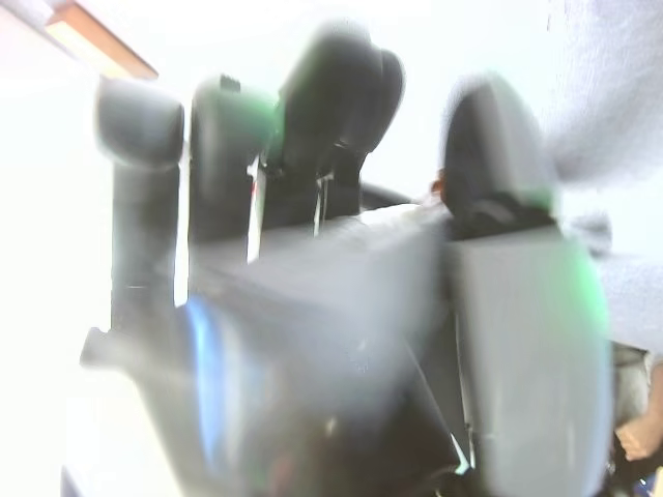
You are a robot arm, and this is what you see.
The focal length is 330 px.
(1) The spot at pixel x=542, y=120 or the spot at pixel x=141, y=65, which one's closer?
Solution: the spot at pixel x=542, y=120
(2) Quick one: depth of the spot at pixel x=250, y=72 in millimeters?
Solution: 199 mm
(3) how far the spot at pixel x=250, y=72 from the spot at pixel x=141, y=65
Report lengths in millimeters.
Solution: 87 mm
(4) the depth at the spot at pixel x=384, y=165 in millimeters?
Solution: 248 mm
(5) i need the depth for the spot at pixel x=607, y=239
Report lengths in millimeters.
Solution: 233 mm
